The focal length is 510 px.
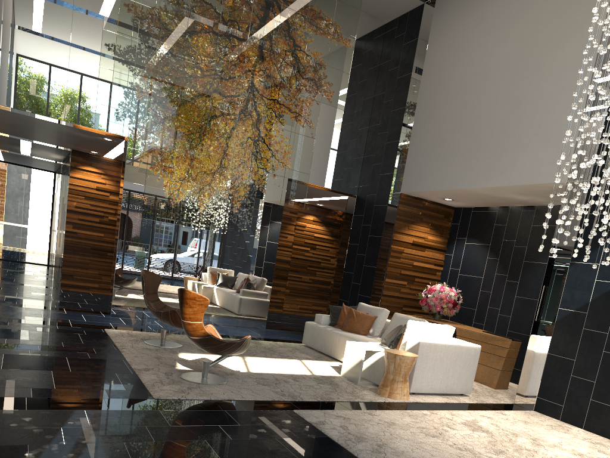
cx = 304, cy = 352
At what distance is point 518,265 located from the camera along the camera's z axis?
27.1 ft

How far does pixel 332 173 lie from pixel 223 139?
265 cm

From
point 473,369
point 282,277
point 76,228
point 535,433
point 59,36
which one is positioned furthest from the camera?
point 282,277

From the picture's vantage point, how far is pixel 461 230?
30.8 ft

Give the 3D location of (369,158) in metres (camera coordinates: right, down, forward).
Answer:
(1.23, -3.70, 9.81)

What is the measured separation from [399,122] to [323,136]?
1.40 m

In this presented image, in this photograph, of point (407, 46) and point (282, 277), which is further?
point (282, 277)

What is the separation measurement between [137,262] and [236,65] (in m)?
3.37

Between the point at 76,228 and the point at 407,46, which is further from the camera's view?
the point at 76,228

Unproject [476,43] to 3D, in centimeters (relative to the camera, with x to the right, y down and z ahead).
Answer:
(254, -457, 759)

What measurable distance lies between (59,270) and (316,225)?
611cm

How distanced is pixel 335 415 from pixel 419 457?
3.33 feet

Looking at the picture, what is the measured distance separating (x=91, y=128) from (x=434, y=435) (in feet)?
22.2

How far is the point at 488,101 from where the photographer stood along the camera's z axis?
7342 millimetres

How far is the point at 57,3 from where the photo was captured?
23.6 feet

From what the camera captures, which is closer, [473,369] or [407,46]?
[473,369]

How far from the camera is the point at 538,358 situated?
252 inches

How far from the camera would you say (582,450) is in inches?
196

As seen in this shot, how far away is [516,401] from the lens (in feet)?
21.8

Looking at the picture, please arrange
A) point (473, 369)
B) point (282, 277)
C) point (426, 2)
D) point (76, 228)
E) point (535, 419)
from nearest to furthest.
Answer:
point (535, 419) → point (473, 369) → point (426, 2) → point (76, 228) → point (282, 277)

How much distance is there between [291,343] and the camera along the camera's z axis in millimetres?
8504

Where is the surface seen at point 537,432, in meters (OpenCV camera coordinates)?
(2.43, 0.84, 5.37)

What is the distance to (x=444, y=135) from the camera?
808 cm
